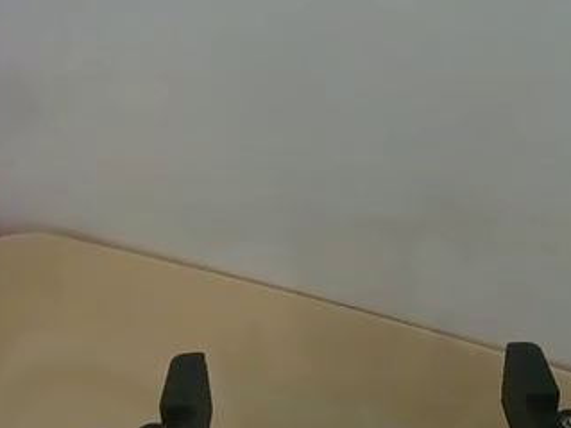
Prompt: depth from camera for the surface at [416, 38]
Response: Roughly 20.4 centimetres from the viewpoint.

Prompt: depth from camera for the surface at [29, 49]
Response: Roughly 27.3 centimetres from the viewpoint.

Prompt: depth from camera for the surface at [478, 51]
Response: Roughly 19.9 centimetres from the viewpoint.

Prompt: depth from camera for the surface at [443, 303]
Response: Roughly 29.0 centimetres from the viewpoint.

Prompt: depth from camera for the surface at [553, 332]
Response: Roughly 27.7 centimetres from the viewpoint.

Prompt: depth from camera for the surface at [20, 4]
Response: Roughly 25.7 centimetres from the viewpoint.

